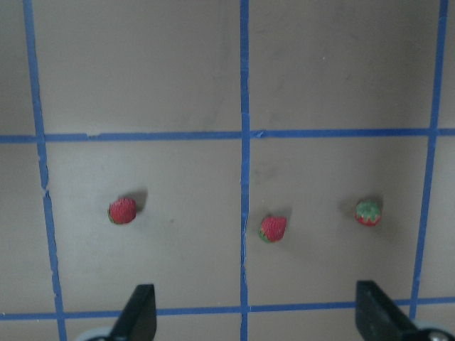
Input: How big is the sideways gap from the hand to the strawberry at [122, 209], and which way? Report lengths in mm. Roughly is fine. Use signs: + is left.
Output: 138
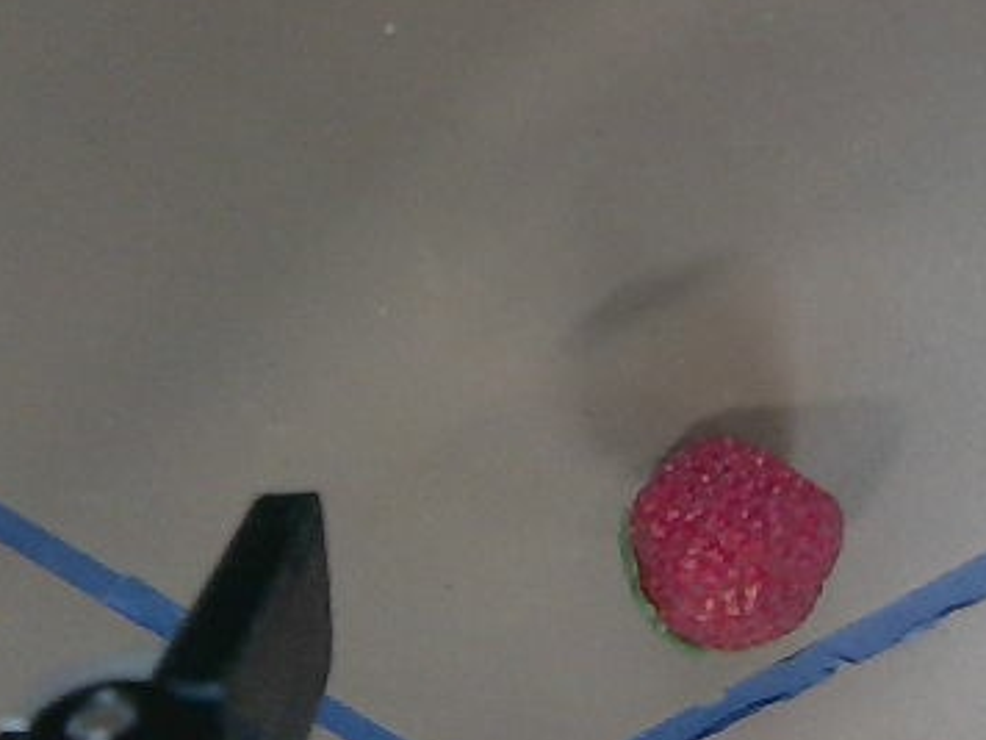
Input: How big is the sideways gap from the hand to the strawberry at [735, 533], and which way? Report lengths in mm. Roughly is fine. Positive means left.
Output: -5
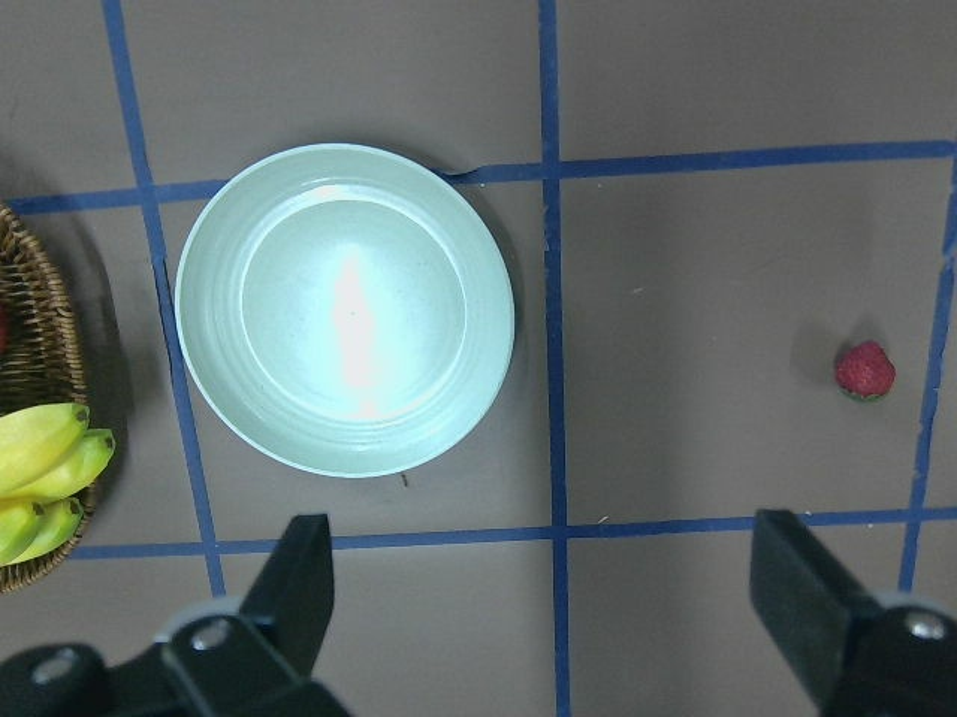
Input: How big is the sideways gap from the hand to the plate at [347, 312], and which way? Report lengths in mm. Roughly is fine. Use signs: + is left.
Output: 104
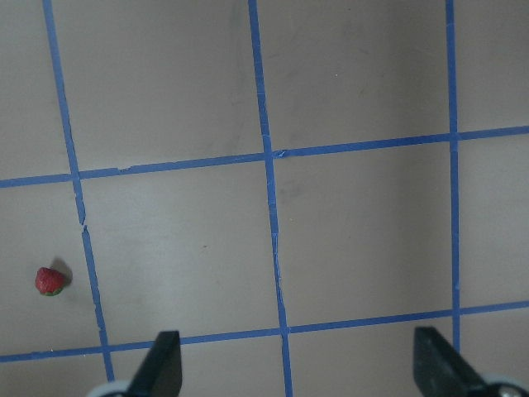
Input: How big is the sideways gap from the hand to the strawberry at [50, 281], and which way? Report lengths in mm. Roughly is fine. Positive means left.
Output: 283
